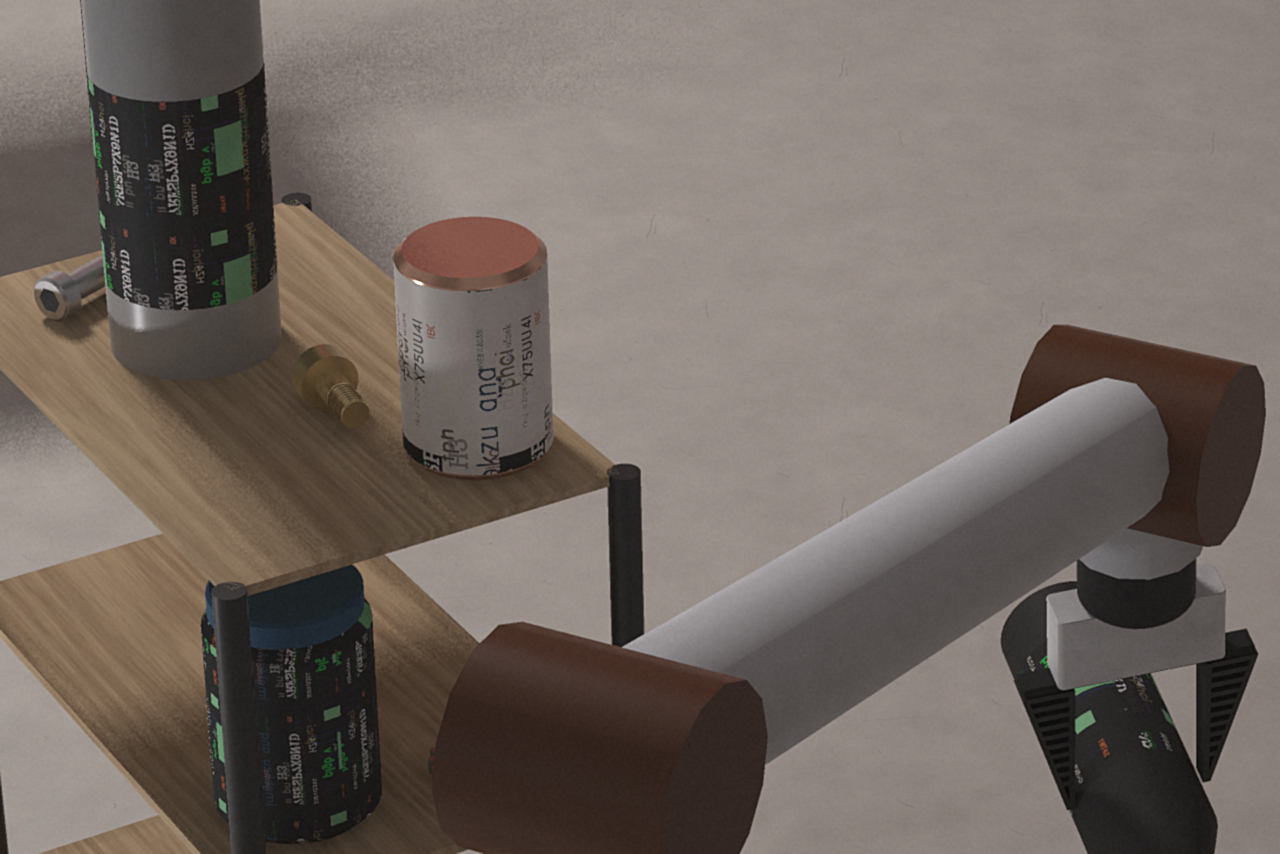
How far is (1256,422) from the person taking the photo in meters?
2.449

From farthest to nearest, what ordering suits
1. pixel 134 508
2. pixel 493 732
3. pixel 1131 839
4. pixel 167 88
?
pixel 134 508 > pixel 1131 839 > pixel 167 88 > pixel 493 732

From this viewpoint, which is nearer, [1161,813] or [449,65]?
[1161,813]

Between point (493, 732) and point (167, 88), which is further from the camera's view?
point (167, 88)

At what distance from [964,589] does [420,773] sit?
12.52 inches

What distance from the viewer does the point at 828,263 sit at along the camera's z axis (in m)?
3.628

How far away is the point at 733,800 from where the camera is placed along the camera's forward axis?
1942mm

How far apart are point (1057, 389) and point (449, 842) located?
0.419m

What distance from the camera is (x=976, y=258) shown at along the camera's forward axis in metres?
3.631

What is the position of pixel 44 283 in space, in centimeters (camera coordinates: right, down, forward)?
(-30.8, -7.4, 235.5)

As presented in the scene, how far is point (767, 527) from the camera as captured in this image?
3.262 meters

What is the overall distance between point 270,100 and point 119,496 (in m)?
0.690

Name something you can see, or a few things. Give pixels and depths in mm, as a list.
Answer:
- bolt [330,384]: 2252 mm

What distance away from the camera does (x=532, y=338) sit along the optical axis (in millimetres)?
2183

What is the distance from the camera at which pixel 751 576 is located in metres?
2.088

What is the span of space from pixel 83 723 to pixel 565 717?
528 millimetres

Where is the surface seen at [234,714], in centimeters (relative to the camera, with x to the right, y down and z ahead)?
(-19.1, 13.5, 214.4)

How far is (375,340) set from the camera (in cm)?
233.9
